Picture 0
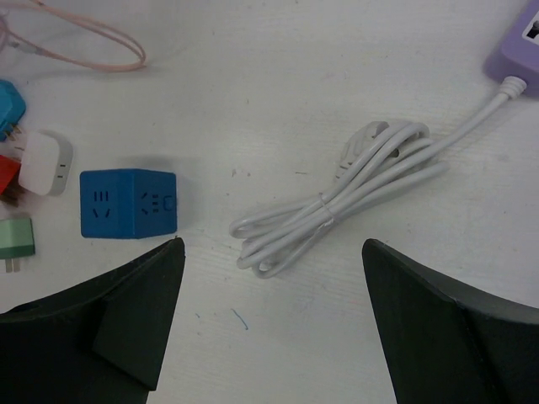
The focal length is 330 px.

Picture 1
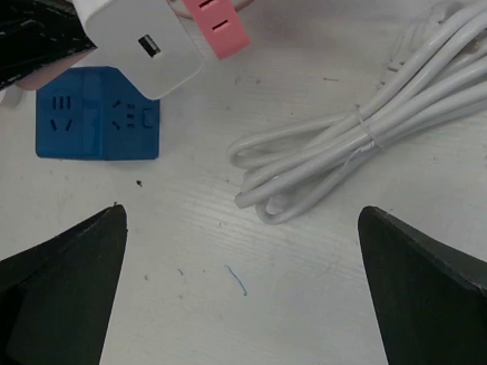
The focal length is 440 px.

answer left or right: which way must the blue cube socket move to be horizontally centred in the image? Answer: Right.
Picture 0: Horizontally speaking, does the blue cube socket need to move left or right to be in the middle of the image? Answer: Right.
